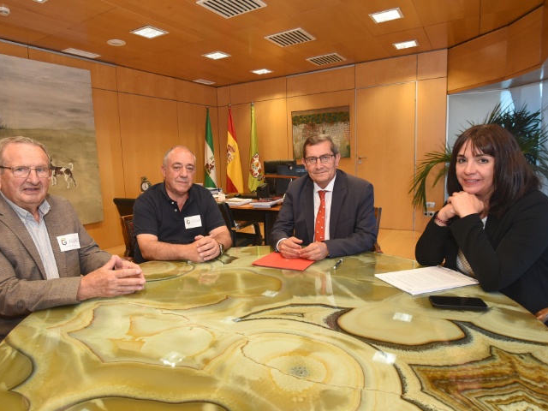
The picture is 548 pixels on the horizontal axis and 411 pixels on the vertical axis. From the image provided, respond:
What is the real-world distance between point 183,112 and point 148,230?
17.4 feet

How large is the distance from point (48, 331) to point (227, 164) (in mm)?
6604

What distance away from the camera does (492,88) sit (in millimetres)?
5563

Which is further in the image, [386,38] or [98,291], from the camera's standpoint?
[386,38]

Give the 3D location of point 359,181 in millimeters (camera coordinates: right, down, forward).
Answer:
(527, -153, 2290)

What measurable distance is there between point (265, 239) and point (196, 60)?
3338 millimetres

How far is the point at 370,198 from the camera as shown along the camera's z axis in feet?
7.36

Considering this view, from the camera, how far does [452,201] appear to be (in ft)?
5.28

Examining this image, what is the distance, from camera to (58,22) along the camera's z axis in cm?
384

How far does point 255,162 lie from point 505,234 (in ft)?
16.1

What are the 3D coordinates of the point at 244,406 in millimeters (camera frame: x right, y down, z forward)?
(-60, 399, 715)

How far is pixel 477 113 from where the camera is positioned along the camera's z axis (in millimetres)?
5808

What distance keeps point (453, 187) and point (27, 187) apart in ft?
6.40

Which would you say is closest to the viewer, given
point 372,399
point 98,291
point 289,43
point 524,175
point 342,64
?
point 372,399

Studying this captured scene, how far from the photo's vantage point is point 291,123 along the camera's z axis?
7174mm

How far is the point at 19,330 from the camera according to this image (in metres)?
1.06

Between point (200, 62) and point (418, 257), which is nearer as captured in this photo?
point (418, 257)

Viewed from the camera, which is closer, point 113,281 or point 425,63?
point 113,281

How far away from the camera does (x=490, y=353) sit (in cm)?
90

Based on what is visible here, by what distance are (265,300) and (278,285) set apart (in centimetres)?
16

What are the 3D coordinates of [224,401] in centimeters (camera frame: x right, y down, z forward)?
(-10, 40, 73)

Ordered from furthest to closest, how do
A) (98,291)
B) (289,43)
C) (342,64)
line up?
(342,64), (289,43), (98,291)

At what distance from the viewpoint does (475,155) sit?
1.59 m
